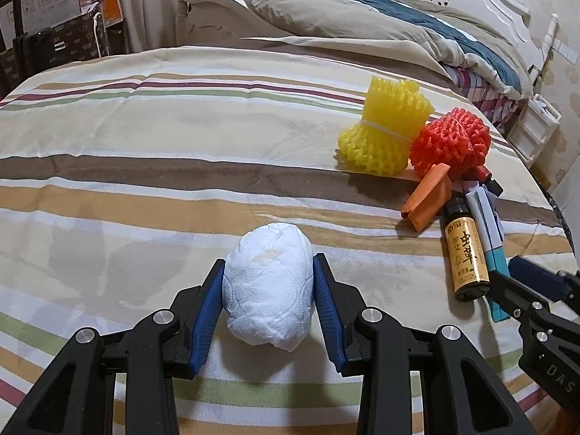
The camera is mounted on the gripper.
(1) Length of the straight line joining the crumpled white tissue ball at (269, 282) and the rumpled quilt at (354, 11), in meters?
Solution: 0.607 m
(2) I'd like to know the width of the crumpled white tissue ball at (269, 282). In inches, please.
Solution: 1.4 in
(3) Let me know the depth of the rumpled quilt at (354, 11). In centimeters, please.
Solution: 47.0 cm
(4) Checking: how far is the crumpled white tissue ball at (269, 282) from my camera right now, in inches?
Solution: 3.8 in
